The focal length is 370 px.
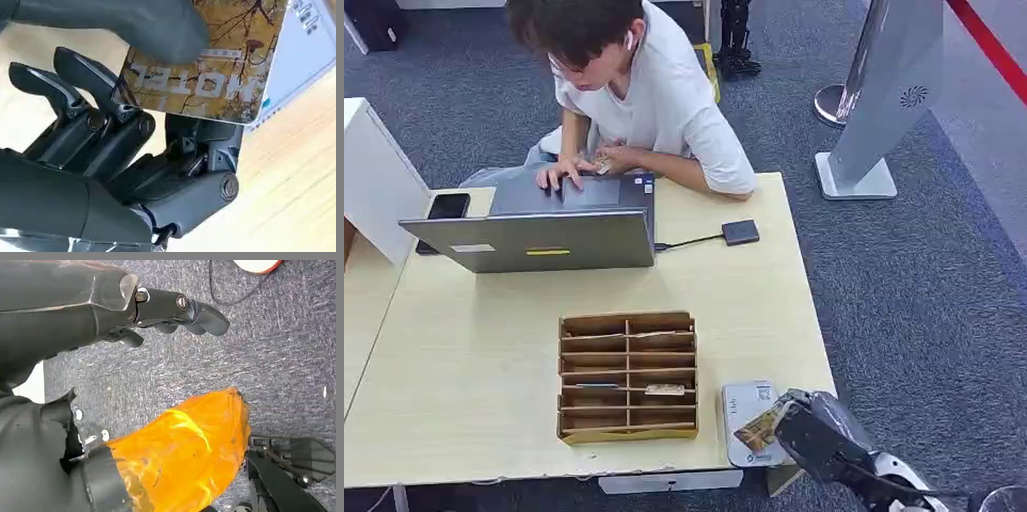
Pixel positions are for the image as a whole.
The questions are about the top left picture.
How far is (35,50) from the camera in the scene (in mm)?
195

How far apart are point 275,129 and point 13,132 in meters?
0.156

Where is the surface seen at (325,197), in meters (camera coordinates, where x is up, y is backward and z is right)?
(-0.055, -0.271, 0.119)

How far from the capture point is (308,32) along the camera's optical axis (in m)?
0.187

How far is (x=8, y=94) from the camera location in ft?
0.658

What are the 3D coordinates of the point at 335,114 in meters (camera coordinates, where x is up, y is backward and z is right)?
(0.008, -0.239, 0.113)

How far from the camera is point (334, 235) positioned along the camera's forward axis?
0.292 metres

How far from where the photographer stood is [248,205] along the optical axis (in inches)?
10.31

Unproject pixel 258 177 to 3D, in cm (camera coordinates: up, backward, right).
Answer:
(-3.5, -25.2, 6.3)

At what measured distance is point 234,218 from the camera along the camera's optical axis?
265 millimetres

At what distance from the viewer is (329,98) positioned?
23.2 centimetres

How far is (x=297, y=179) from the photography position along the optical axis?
0.259 m

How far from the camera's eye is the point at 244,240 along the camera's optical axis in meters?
0.277
